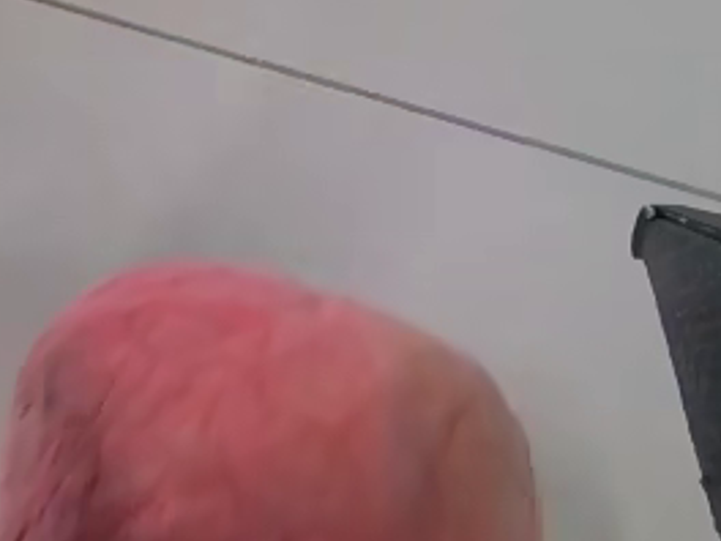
How much distance separates the camera from point 277,146 (mm)? A rough figure will do. Just the number. 204
Check if point 9,56 is closer to camera than point 342,416. nope
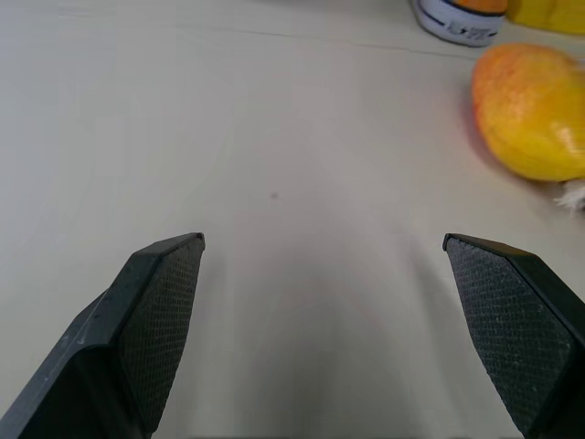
How much distance separates the camera from the mango at 532,110 (mm)? A rough figure will do. Just the number. 177
Check if point 377,360 is closer to camera than point 513,282. nope
